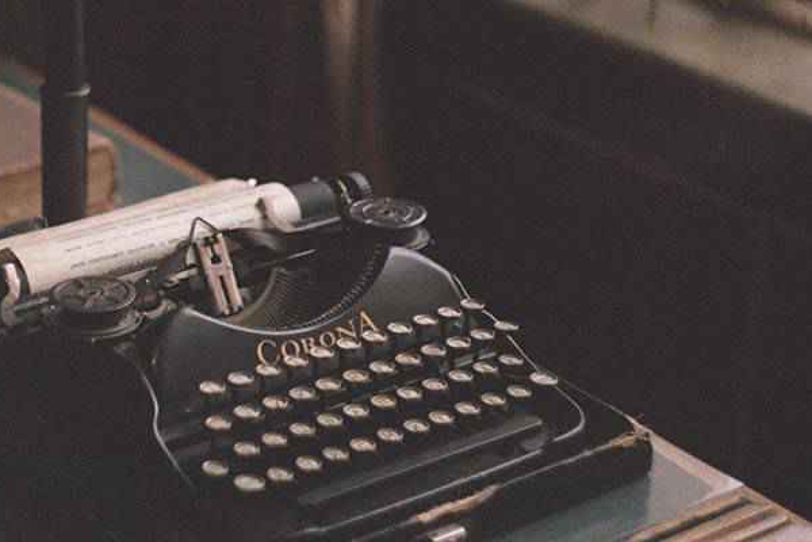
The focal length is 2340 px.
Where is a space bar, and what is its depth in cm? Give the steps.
Pixel: (418, 461)
Edges: (297, 502), (540, 420)
Apparent size = sqrt((540 - 297)^2 + (502 - 420)^2) = 256 px
Physical size: about 13.7 cm
Distance = focal length * physical size / apparent size = 2340 * 13.7 / 256 = 125.2 cm
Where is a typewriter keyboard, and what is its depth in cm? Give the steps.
Pixel: (367, 408)
Edges: (175, 454), (548, 373)
Apparent size = sqrt((548 - 175)^2 + (454 - 373)^2) = 382 px
Physical size: about 20.6 cm
Distance = focal length * physical size / apparent size = 2340 * 20.6 / 382 = 126.2 cm
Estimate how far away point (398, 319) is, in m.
1.31
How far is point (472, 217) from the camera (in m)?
2.02
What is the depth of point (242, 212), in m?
1.37
